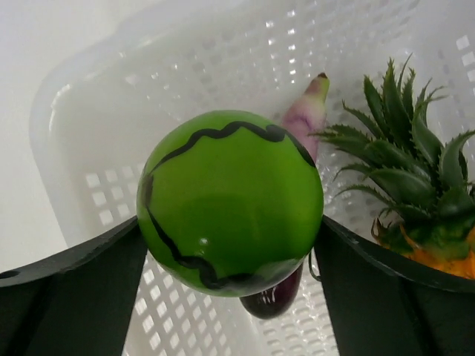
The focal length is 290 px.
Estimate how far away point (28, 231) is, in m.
0.26
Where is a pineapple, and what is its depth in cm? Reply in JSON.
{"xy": [415, 193], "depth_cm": 15.9}
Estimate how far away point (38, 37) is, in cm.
24.4
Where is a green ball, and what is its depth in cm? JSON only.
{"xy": [230, 185], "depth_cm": 10.3}
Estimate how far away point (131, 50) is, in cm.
13.2
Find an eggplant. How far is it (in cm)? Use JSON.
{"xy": [304, 111], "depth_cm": 19.2}
